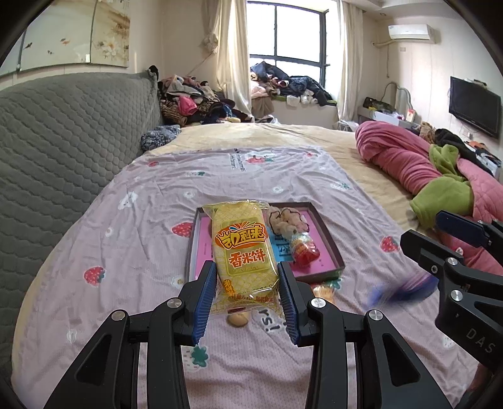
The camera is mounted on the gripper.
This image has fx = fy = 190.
**Suppose a half-photo thumbnail must exclude the part of the shallow pink-bottomed box at pixel (x=329, y=248). Which half, left or right, should it show?**
left

**Once the photo is flipped left to right, which side of the frame holds the shallow pink-bottomed box at pixel (x=329, y=248), right or left?**
left

